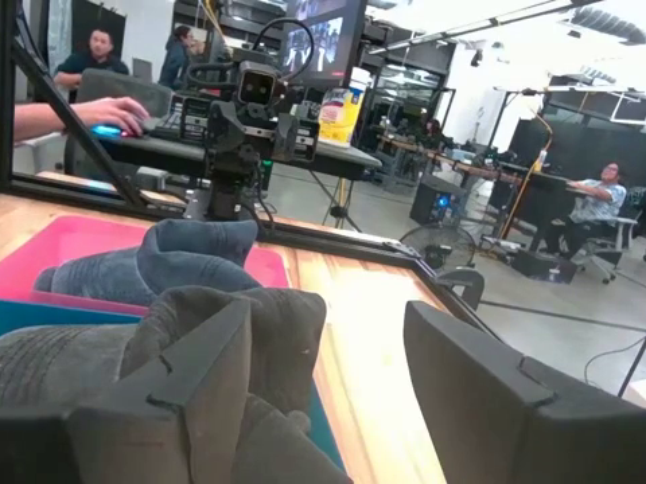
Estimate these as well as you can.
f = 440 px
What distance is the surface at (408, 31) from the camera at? approximately 494 centimetres
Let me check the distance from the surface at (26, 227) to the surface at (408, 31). approximately 515 centimetres
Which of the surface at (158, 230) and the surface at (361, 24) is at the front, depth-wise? the surface at (158, 230)
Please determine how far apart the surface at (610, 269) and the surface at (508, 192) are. approximately 130 centimetres
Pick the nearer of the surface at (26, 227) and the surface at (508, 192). the surface at (26, 227)
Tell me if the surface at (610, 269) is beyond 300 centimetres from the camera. yes
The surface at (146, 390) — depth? approximately 6 centimetres
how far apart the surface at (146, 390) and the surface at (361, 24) approximately 111 centimetres
